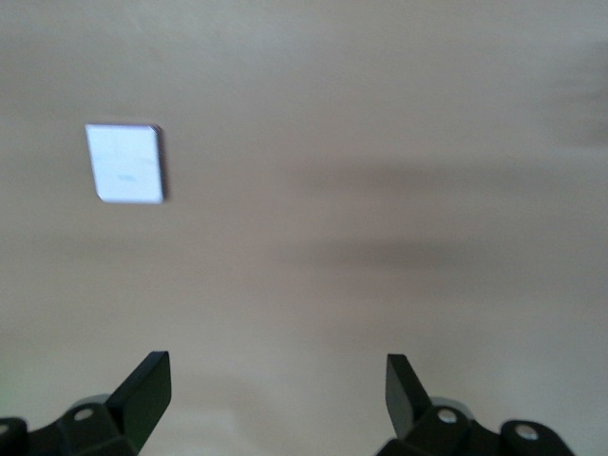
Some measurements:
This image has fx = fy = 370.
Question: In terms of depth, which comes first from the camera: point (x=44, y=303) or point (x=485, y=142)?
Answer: Point (x=485, y=142)

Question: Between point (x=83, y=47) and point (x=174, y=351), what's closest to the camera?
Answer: Point (x=83, y=47)

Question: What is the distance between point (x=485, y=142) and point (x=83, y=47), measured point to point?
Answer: 44.2 centimetres

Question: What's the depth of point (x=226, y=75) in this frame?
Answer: 38.6 centimetres

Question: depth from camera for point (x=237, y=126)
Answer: 40.5 centimetres

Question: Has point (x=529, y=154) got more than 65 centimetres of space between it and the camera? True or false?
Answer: False

